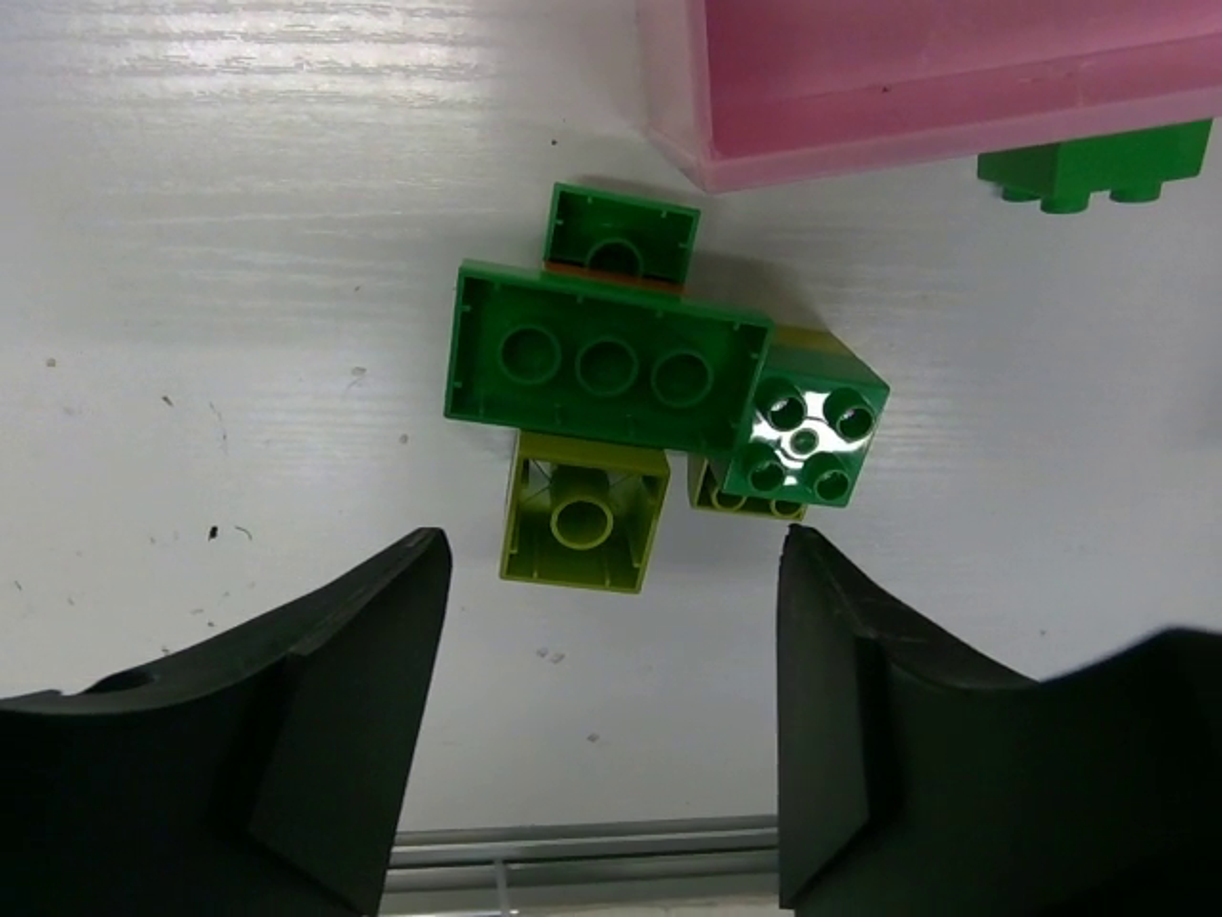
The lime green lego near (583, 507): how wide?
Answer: About 3.1 cm
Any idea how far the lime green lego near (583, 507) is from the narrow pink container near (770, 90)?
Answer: About 10.2 cm
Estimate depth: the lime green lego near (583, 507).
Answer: About 16.4 cm
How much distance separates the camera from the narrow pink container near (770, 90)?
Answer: About 16.7 cm
